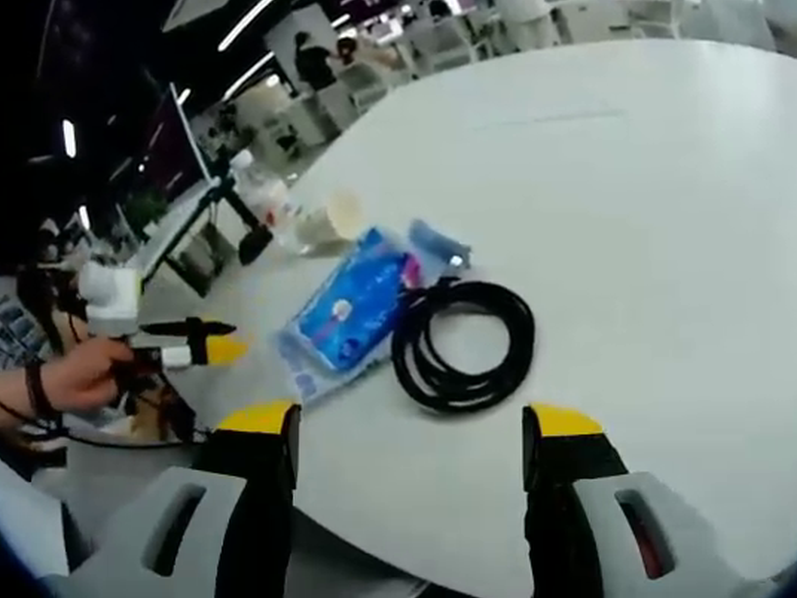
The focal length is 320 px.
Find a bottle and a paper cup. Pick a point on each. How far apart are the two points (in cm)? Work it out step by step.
Bottle: pixel (260, 188), depth ≈ 39.1 cm
Paper cup: pixel (333, 222), depth ≈ 40.4 cm
Gap across the image ≈ 11.4 cm
Depth gap = 40.4 − 39.1 = 1.3 cm
Distance = √(gap across the image² + depth gap²) = √(11.4² + 1.3²) = 11.5 cm
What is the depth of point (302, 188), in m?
0.70
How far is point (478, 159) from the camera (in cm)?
43.1
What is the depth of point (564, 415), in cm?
8.5
